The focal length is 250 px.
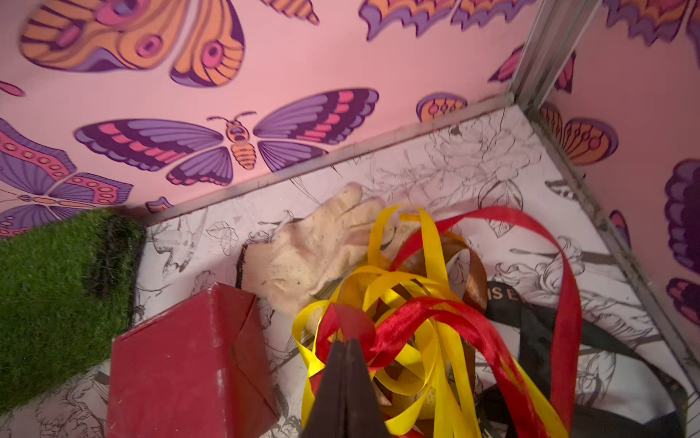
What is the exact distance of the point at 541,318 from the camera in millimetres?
215

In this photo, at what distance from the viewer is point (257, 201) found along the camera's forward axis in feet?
1.23

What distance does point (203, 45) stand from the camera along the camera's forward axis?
244 millimetres

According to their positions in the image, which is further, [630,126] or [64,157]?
[64,157]

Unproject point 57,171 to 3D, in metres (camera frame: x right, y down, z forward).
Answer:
(-0.402, -0.056, 0.345)

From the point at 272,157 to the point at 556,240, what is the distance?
372 millimetres

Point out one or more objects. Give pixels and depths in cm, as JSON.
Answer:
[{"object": "red ribbon", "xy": [408, 315], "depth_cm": 22.5}]

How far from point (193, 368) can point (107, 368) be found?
23.3 centimetres

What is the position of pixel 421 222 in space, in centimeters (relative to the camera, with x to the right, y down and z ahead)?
(8.4, 0.8, 26.4)

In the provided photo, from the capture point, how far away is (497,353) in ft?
0.70

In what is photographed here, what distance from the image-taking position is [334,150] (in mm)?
390

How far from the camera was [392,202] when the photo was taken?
12.38 inches

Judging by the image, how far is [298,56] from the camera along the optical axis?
26.7cm

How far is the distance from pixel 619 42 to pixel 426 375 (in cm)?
33.5

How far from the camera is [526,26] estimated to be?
280 mm

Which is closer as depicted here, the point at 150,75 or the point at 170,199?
the point at 150,75

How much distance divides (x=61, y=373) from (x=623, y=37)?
0.75 meters

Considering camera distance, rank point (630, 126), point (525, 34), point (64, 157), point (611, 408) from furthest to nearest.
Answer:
point (64, 157), point (525, 34), point (630, 126), point (611, 408)
